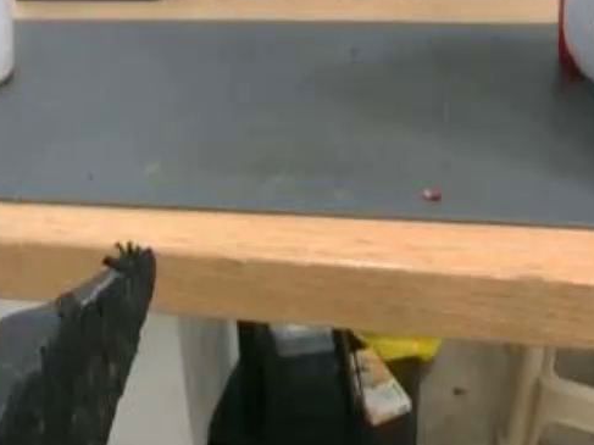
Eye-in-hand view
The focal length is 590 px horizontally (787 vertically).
Question: is the spot at pixel (x=400, y=357) more distant from the lens than the spot at pixel (x=187, y=61)
[A] Yes
[B] No
Answer: A

Question: distance camera the spot at pixel (x=455, y=184)
[A] 155 mm
[B] 44 mm
[C] 83 mm
[D] 291 mm
Answer: D

Question: Which is nearer to us in this shot, the spot at pixel (x=578, y=324) or the spot at pixel (x=183, y=335)?
[A] the spot at pixel (x=183, y=335)
[B] the spot at pixel (x=578, y=324)
Answer: B

Question: whats closer to the camera the spot at pixel (x=448, y=398) or the spot at pixel (x=345, y=51)
[A] the spot at pixel (x=448, y=398)
[B] the spot at pixel (x=345, y=51)
Answer: B

Question: What distance is there between the spot at pixel (x=183, y=335) and the spot at pixel (x=578, y=324)?
[A] 245 mm
[B] 974 mm
[C] 489 mm
Answer: B

Question: Between the spot at pixel (x=448, y=398) and the spot at pixel (x=345, y=51), what's the distance?
[A] 150 mm
[B] 284 mm
[C] 538 mm
[D] 1021 mm
Answer: D

